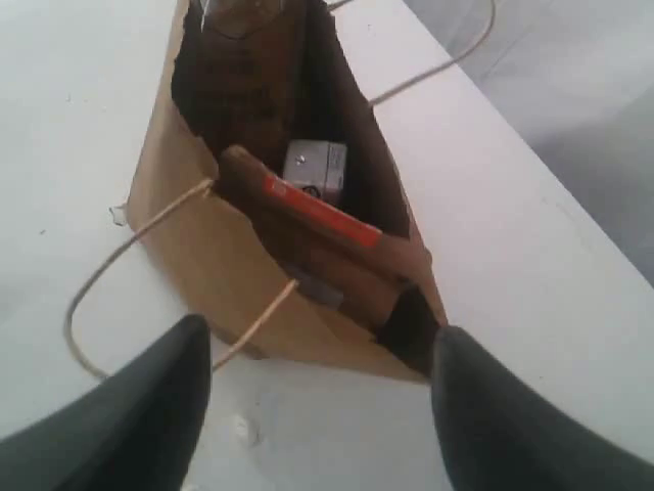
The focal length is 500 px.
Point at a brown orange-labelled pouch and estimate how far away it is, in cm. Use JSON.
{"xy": [322, 214], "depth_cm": 25.8}
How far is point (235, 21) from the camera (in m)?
0.278
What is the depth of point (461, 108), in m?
0.647
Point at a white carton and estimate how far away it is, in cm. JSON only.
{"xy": [316, 169], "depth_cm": 34.8}
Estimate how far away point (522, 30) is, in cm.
68.6
